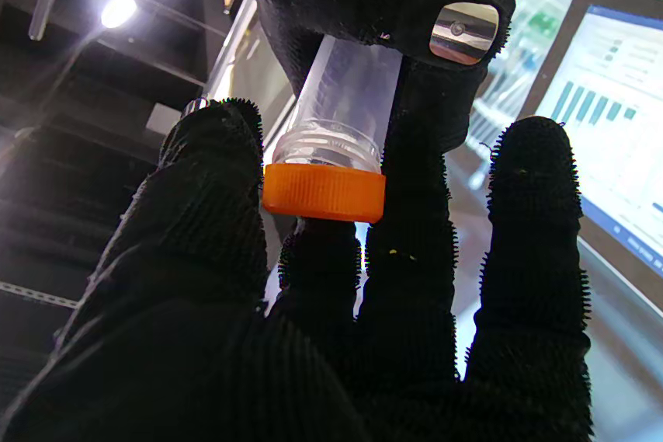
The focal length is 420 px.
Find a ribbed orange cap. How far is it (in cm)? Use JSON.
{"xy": [310, 190], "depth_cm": 11.9}
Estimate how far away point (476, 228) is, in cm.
78.7
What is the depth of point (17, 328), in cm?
238.7
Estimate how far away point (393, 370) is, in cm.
11.1
